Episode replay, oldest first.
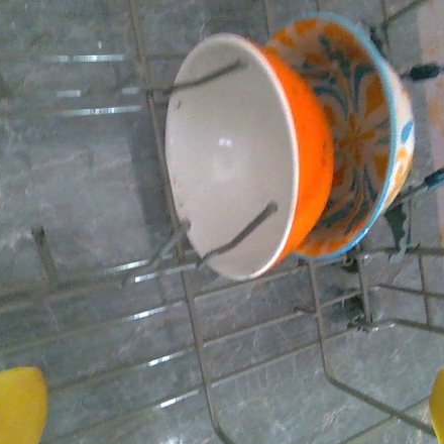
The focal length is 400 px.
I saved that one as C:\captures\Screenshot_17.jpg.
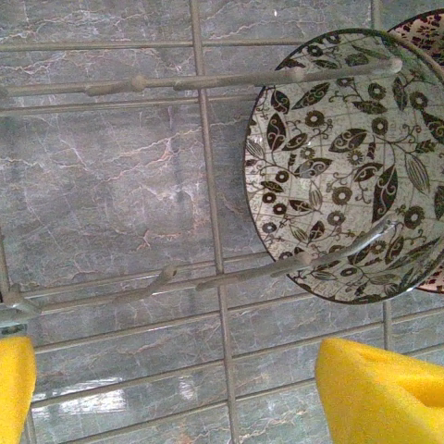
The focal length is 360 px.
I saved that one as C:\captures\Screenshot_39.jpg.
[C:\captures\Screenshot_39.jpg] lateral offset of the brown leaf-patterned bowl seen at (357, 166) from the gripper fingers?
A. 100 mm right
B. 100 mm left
A

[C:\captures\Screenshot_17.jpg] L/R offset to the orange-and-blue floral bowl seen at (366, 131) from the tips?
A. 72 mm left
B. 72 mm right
B

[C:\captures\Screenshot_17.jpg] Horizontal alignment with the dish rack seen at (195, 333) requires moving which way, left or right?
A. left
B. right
A

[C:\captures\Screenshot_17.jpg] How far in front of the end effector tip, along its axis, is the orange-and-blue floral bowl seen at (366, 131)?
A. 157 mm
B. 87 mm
A

